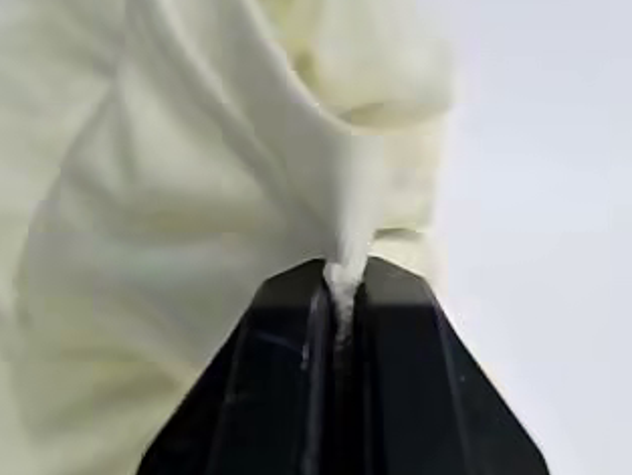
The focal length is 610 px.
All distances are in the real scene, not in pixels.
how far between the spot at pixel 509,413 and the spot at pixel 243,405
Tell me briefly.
It comes to 1.1 in.
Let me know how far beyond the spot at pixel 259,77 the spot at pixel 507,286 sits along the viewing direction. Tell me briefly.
Something like 5.5 in.
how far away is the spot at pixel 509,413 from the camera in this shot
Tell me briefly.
About 2.5 in from the camera.
